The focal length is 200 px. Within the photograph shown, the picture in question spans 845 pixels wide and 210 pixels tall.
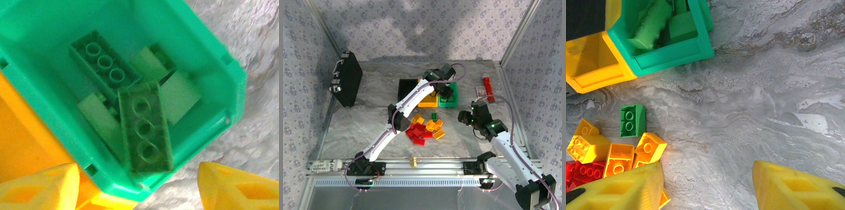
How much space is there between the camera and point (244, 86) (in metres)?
0.138

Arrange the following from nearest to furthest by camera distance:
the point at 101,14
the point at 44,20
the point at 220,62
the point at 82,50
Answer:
the point at 220,62
the point at 44,20
the point at 82,50
the point at 101,14

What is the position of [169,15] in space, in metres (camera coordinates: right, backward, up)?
(0.021, -0.136, 0.062)

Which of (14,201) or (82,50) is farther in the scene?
(82,50)

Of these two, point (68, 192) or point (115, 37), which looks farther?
point (115, 37)

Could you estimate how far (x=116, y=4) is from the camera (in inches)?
7.77

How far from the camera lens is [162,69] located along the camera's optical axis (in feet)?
0.565

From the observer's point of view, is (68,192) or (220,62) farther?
(220,62)

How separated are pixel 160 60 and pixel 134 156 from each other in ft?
0.299

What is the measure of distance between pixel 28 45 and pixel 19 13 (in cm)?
3.7

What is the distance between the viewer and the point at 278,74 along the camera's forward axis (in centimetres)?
20.8

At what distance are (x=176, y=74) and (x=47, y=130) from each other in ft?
0.365

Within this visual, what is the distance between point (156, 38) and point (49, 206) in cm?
16.2

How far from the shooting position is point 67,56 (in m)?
0.196

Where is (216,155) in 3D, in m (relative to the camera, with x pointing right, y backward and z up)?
(0.081, -0.211, -0.053)

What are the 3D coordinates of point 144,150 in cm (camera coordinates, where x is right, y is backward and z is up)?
(0.3, -14.5, -3.3)

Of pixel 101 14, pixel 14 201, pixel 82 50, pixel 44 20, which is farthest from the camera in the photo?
pixel 101 14

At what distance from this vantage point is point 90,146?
13.7 centimetres

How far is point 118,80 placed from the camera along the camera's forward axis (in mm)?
169

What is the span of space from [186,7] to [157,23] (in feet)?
0.128

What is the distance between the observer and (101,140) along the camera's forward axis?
0.166 meters

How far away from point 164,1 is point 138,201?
0.515 feet

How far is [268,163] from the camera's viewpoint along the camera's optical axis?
21.2 centimetres
